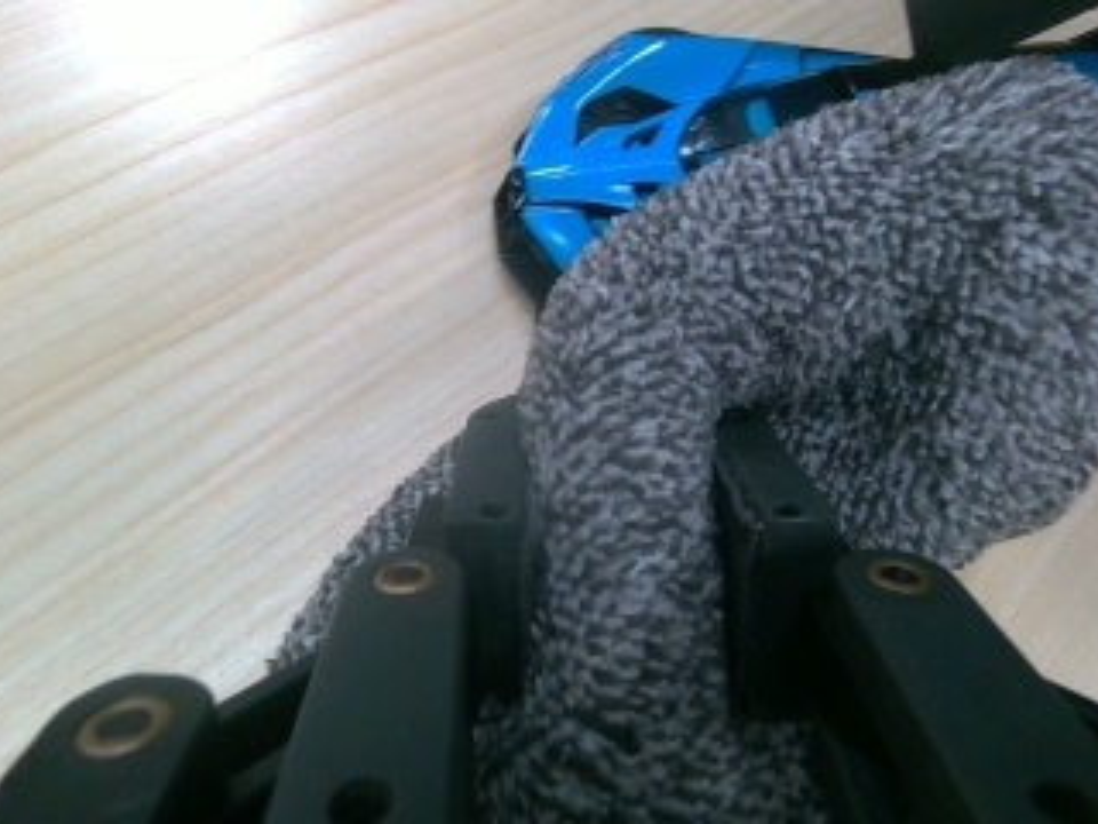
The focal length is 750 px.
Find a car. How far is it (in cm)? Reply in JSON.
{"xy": [677, 94], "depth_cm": 14.2}
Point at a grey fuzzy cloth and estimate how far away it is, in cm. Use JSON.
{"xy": [859, 283], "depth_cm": 7.5}
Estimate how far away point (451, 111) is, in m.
0.163
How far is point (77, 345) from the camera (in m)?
0.129
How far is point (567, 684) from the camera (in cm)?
6.7
